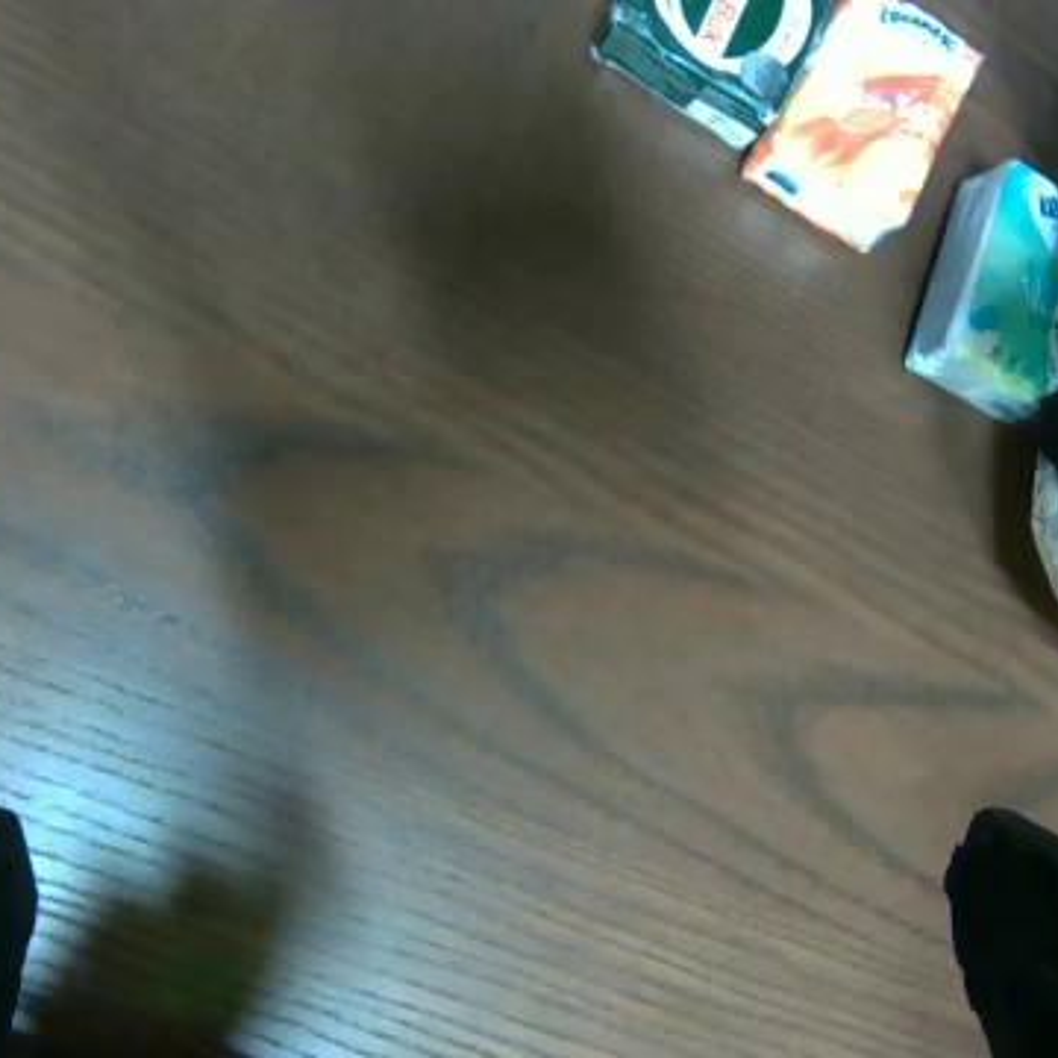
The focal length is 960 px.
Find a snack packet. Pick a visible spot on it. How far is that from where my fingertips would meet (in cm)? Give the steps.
Where the fingertips would meet: at (472, 869), depth ≈ 9.5 cm
Snack packet: at (844, 151), depth ≈ 30.1 cm
Ahead = object depth - fingertip depth = 30.1 - 9.5 = 20.6 cm
Right of the fingertips ≈ 11.6 cm
Down from the fingertips ≈ -15.4 cm
Total distance = sqrt(ahead^2 + right^2 + down^2) = sqrt(20.6^2 + 11.6^2 + (-15.4)^2) = 28.2 cm
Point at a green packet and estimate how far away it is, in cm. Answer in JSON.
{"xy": [715, 54], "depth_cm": 29.0}
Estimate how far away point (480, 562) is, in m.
0.287
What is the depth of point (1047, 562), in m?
0.309
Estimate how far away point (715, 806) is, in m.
0.302
